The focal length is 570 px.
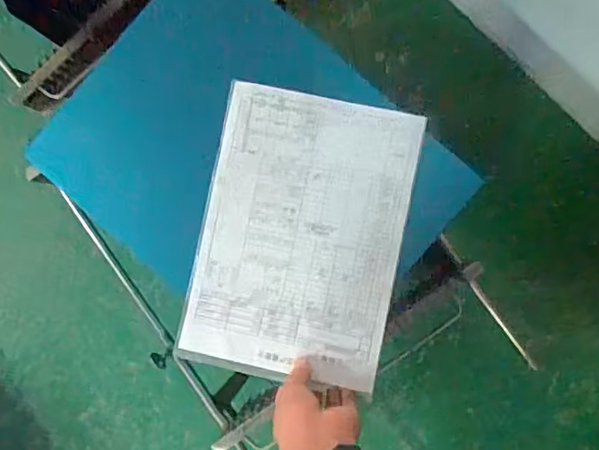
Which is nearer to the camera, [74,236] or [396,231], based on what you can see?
[396,231]

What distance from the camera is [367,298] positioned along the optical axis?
0.603 meters

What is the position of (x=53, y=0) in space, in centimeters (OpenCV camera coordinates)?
(-31.2, -28.4, 72.2)

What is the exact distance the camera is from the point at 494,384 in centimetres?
95.9

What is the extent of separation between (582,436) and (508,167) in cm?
46.6

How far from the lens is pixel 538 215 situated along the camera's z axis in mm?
976

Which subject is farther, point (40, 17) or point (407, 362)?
point (407, 362)

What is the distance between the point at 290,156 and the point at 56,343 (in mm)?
654

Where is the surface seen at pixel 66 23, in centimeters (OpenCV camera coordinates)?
(-30.3, -26.2, 74.2)

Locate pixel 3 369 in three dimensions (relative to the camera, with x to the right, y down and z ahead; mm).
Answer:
(-532, 261, 1027)

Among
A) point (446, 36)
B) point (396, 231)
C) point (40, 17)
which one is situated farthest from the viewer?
point (446, 36)

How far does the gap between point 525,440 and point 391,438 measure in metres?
0.225

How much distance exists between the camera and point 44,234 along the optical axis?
998 mm

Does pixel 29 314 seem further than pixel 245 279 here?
Yes

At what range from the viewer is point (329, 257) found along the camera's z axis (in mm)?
615

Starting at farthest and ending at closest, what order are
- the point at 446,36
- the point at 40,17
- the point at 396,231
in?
1. the point at 446,36
2. the point at 40,17
3. the point at 396,231

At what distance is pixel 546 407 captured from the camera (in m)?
0.953

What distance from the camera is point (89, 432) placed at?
1022 mm

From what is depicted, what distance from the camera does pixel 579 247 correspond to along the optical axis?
3.140 feet

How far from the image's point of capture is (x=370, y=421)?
96.9cm

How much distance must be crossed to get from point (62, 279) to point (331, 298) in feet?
1.973

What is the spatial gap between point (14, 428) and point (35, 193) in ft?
1.434

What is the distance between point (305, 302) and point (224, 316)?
0.091 metres
